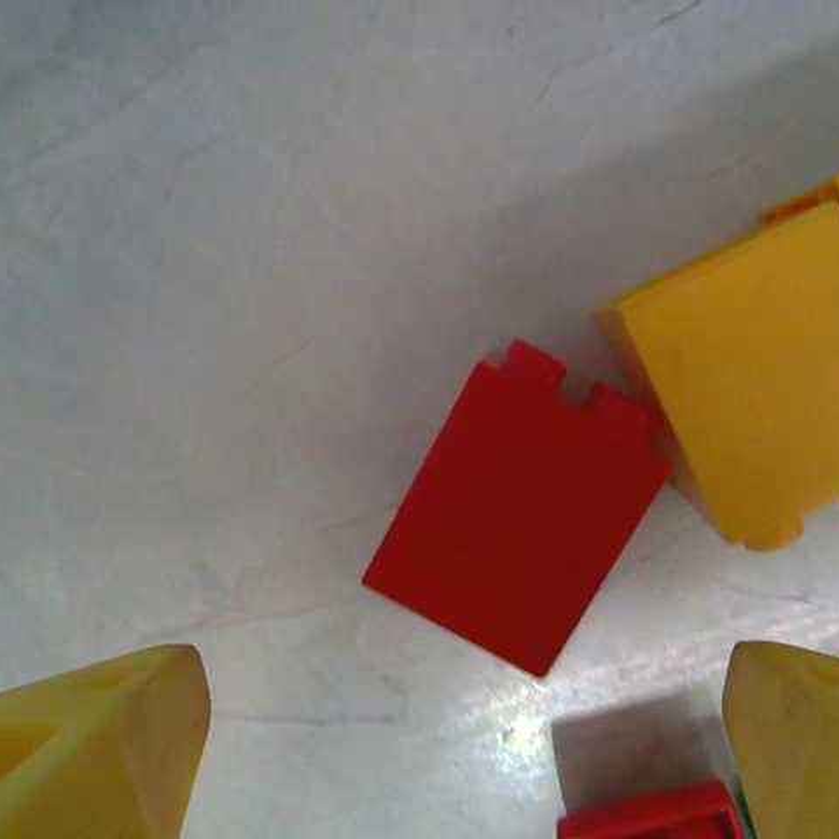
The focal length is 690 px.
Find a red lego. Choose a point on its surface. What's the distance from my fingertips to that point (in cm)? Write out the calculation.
Where the fingertips would meet: at (464, 681), depth ≈ 9.3 cm
Red lego: at (535, 485), depth ≈ 10.0 cm
Forward = object depth - fingertip depth = 10.0 - 9.3 = 0.7 cm
Right of the fingertips ≈ 1.0 cm
Down from the fingertips ≈ -2.6 cm
Straight-line distance = √(forward² + right² + down²) = √(0.7² + 1.0² + (-2.6)²) = 2.9 cm
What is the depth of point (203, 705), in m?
0.093
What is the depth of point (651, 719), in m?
0.135
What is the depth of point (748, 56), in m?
0.116
